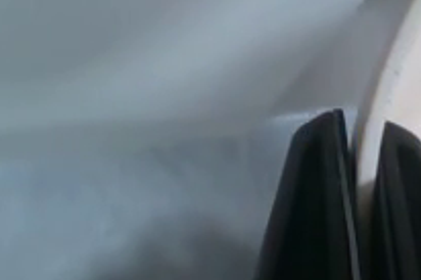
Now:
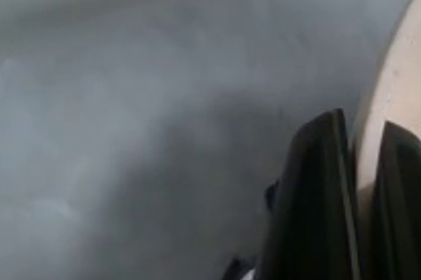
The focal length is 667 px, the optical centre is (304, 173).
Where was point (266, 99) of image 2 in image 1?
[237, 229]
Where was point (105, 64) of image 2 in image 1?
[102, 175]
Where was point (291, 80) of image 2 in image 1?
[261, 216]
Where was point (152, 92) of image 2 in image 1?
[138, 207]
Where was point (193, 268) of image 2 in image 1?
out of view
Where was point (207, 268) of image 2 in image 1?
out of view
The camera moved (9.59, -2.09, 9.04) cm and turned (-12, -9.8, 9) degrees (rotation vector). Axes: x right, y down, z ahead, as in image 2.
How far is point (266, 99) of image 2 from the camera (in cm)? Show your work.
Match in image 1: (237, 229)
Lens distortion: small
With the camera's turn undone = (237, 229) rotated by (12, 9.8, -9) degrees = (350, 90)
Shift in x = 350 - 266 = 84 px
Pixels from centre = 350 - 304 = 46 px
Depth = (focal length · move right - pixels from centre · move ahead) / shift = (667 · 9.59 - 46 · 9.04) / 84 = (6396.53 - 415.84) / 84 = 5980.69 / 84 = 71.2 cm
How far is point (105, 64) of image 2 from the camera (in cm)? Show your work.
Match in image 1: (102, 175)
Lens distortion: small
With the camera's turn undone = (102, 175) rotated by (12, 9.8, -9) degrees = (211, 59)
Shift in x = 211 - 105 = 106 px
Pixels from centre = 211 - 304 = -93 px
Depth = (focal length · move right - pixels from centre · move ahead) / shift = (667 · 9.59 - (-93) · 9.04) / 106 = (6396.53 - (-840.72)) / 106 = 7237.25 / 106 = 68.3 cm
